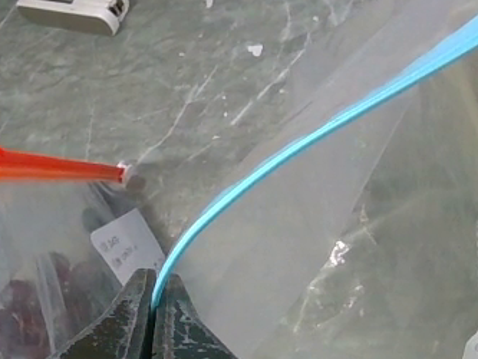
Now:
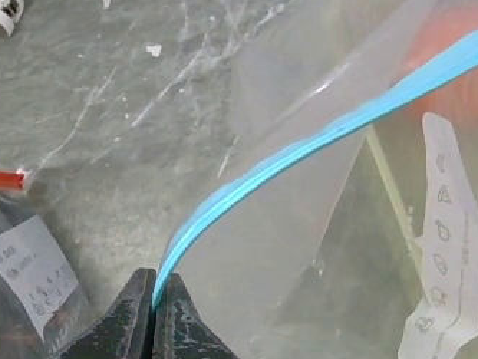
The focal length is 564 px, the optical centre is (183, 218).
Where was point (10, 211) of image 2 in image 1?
[113, 203]
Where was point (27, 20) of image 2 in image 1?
[131, 19]
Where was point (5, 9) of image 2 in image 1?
[111, 8]
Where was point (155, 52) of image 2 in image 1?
[256, 52]
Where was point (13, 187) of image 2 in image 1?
[115, 180]
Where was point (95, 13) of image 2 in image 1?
[197, 12]
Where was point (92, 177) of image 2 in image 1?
[189, 173]
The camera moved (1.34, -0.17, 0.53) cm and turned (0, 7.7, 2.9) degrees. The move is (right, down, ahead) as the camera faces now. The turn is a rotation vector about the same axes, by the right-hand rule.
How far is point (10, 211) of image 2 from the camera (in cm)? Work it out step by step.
Same point in image 1: (113, 203)
Lens distortion: small
With the camera's turn undone = (113, 203) rotated by (0, -7.7, -2.9) degrees = (34, 208)
Disparity in x = 34 − 10 = 24 px
Pixels from centre = 34 − 183 = -149 px
Depth = (focal length × move right − pixels from centre × move ahead) / disparity = (564 × 1.34 − (-149) × 0.53) / 24 = (755.76 − (-78.97)) / 24 = 834.73 / 24 = 34.8 cm
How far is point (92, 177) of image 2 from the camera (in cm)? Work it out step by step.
Same point in image 1: (189, 173)
Lens distortion: small
With the camera's turn undone = (189, 173) rotated by (0, -7.7, -2.9) degrees = (111, 174)
Disparity in x = 111 − 92 = 19 px
Pixels from centre = 111 − 183 = -72 px
Depth = (focal length × move right − pixels from centre × move ahead) / disparity = (564 × 1.34 − (-72) × 0.53) / 19 = (755.76 − (-38.16)) / 19 = 793.92 / 19 = 41.8 cm
